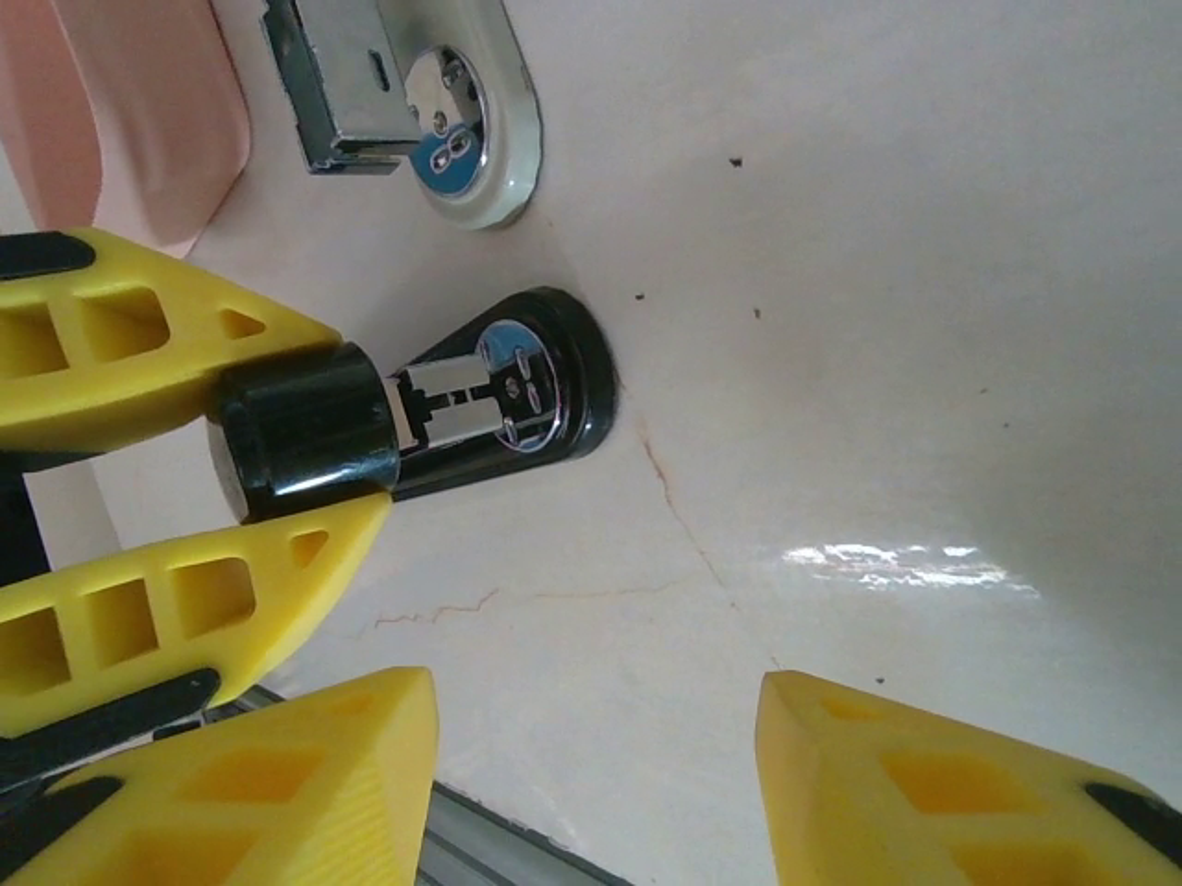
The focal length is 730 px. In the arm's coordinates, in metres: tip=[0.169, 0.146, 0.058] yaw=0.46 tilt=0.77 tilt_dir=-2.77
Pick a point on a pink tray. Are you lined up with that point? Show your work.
Pink tray: pixel (124, 130)
Going straight down, the gripper lands at: (795, 557)
Error right in the picture: about -0.187 m
Error up in the picture: about 0.069 m
Picture right, in the arm's axes = (cos(yaw), sin(yaw)) = (cos(0.46), sin(0.46)) = (0.896, 0.444)
Picture up, in the arm's axes = (-sin(yaw), cos(yaw)) = (-0.444, 0.896)
Move = error right * picture right + error up * picture up = -0.187 * (0.896, 0.444) + 0.069 * (-0.444, 0.896) = (-0.198, -0.021) m
Target = tip + move = (0.169, 0.146) + (-0.198, -0.021) = (-0.029, 0.125) m
Length of the move = sqrt((-0.198)^2 + (-0.021)^2) = 0.199 m
Lined up (within 0.02 m)? 0.199 >= 0.02, so no
